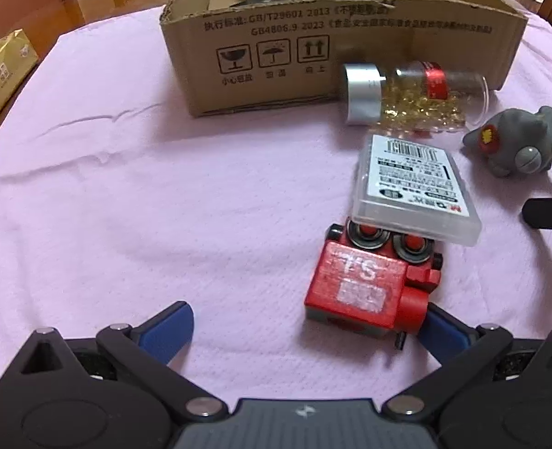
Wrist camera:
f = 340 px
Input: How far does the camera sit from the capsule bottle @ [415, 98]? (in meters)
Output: 0.176 meters
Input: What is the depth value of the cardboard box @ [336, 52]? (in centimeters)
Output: 19.0 centimeters
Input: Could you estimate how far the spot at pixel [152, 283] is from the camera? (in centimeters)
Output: 16.2 centimeters
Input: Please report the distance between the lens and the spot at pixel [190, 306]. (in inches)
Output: 6.1 inches
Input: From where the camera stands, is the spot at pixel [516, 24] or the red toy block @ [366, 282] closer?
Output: the red toy block @ [366, 282]
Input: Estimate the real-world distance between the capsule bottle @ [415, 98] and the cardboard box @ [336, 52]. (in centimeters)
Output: 5.6 centimeters
